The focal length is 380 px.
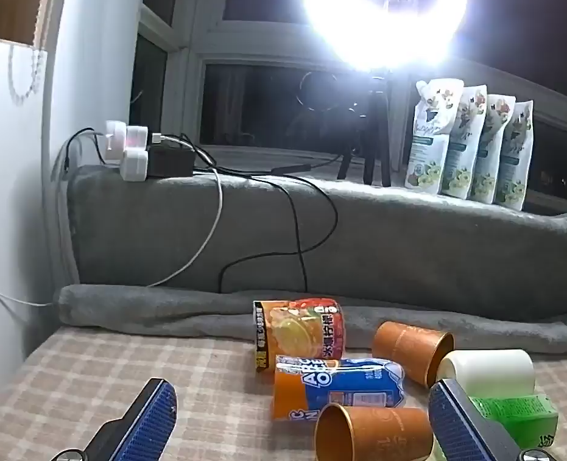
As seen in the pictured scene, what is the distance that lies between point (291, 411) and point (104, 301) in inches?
11.52

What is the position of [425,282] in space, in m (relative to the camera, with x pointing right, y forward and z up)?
(0.199, 0.498, -0.070)

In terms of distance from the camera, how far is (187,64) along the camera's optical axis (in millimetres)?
1113

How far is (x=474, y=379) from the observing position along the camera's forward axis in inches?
12.30

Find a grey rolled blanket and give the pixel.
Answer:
(248, 303)

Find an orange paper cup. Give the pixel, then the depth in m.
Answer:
[374,443], 0.233 m

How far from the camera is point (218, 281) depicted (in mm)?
506

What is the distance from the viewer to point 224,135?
4.083 feet

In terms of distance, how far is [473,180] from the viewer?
0.660m

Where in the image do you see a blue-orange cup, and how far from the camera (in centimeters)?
(338, 385), 30.7 centimeters

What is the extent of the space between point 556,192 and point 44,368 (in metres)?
1.691

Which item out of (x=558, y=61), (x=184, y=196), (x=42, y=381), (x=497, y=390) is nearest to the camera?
(x=497, y=390)

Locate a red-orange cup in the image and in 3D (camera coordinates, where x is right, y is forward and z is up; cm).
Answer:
(301, 331), at (1.9, 37.7, -10.4)

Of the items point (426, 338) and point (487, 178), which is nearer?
point (426, 338)

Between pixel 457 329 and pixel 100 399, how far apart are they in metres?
0.447

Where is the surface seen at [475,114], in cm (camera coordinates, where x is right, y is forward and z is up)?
(34.9, 60.8, 22.7)

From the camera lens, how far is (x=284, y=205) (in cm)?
47.7

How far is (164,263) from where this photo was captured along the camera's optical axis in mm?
499

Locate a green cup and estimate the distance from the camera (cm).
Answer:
[517, 415], 25.3 cm

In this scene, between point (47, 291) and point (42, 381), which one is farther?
point (47, 291)

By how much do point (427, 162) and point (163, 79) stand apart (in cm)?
86.0

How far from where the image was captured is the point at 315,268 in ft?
1.624

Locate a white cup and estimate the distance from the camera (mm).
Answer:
(486, 369), 317 mm
